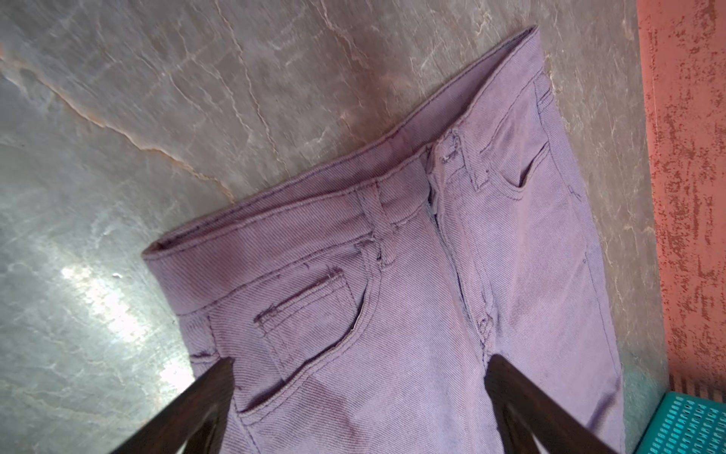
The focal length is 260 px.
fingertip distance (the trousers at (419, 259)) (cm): 10
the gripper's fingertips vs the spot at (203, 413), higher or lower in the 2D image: higher
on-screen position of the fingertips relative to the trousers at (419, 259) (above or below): below
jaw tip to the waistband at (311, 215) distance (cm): 8
